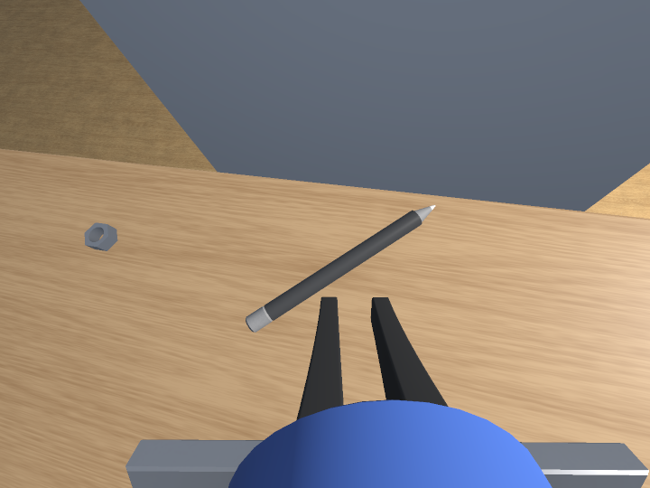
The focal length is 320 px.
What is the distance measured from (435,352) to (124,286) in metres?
0.188

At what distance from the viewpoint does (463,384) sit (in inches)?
6.09

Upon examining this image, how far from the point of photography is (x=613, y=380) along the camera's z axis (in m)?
0.147

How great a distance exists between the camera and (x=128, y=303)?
0.642 feet

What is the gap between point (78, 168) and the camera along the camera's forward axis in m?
0.242

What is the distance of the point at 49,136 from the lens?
1.335 meters

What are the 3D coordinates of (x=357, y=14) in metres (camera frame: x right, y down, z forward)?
(0.041, -0.295, 0.411)

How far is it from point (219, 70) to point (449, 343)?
572mm

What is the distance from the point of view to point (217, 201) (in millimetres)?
213

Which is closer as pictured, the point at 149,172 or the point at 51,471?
the point at 51,471

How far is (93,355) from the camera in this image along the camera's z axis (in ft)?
0.613

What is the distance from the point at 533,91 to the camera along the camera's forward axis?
462 mm

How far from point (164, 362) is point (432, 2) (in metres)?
0.461

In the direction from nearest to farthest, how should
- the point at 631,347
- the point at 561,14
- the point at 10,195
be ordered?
the point at 631,347, the point at 10,195, the point at 561,14

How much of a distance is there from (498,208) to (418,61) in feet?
1.189

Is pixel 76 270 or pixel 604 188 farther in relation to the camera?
pixel 604 188

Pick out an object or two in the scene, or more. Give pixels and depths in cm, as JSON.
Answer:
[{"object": "pen", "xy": [336, 269], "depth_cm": 17.4}, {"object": "nut", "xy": [97, 233], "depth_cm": 21.3}]

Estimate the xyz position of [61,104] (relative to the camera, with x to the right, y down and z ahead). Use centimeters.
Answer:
(-115.0, -60.9, 139.7)
